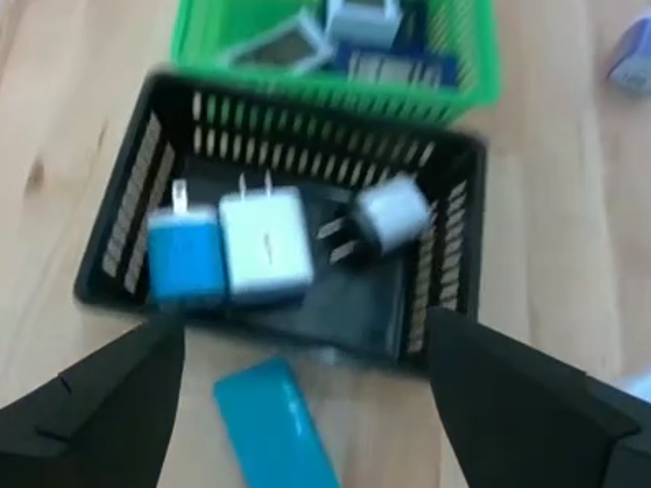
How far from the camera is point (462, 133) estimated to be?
243 mm

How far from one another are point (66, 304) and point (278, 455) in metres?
0.121

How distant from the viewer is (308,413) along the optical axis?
0.231 meters

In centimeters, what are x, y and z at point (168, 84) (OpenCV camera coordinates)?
(-7.1, -7.2, 23.2)

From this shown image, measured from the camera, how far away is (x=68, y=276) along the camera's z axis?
0.804 ft

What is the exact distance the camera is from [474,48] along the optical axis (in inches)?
10.64

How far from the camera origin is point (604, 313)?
0.286 meters

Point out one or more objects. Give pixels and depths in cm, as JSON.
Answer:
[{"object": "black tray", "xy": [280, 232], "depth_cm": 23.9}]

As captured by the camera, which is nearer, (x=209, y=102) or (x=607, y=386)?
(x=607, y=386)

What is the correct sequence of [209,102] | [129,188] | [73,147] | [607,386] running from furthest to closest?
[73,147] > [209,102] > [129,188] > [607,386]

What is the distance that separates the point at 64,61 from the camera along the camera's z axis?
28.4 centimetres

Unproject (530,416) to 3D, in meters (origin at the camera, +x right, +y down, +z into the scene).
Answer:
(0.027, 0.023, 0.076)

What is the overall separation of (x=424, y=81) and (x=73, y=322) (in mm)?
209

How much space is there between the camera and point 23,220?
25.0 cm

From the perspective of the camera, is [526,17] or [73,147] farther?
[526,17]

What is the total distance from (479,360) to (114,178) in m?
0.171

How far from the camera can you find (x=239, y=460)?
0.720 ft

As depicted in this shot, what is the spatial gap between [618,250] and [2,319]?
1.029ft
